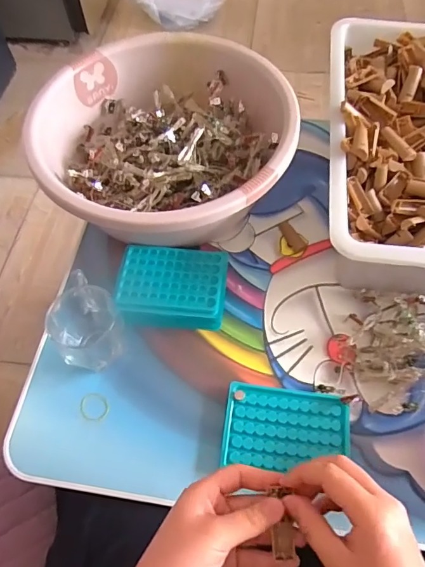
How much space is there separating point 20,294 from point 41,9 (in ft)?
3.616

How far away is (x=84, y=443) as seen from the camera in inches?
18.87

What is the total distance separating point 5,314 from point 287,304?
0.861 metres

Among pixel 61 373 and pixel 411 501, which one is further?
pixel 61 373

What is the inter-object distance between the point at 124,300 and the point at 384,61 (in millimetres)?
487

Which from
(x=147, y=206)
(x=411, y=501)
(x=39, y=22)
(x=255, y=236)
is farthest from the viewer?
(x=39, y=22)

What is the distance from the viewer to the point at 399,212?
49.5 centimetres

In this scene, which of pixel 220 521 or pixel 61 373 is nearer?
pixel 220 521

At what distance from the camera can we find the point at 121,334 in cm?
51.5

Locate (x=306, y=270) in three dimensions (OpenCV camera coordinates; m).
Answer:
(0.123, -0.017, 0.573)

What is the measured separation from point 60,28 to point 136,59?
1.279m

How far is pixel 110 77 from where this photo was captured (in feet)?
2.075

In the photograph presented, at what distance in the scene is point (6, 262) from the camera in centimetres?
120.8

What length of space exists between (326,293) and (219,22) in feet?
5.234

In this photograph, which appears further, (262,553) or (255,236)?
(255,236)

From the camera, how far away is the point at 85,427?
0.486m

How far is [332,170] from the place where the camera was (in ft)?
1.632

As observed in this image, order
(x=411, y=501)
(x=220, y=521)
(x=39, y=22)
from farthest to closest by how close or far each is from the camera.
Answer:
(x=39, y=22) → (x=411, y=501) → (x=220, y=521)

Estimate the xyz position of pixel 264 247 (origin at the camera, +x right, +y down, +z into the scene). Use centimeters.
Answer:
(7.0, -5.0, 59.1)

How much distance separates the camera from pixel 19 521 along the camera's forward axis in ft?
1.690

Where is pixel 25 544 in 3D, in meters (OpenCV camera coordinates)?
(-0.217, 0.303, 0.505)

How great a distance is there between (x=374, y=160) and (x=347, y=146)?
35mm

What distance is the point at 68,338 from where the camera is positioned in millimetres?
509
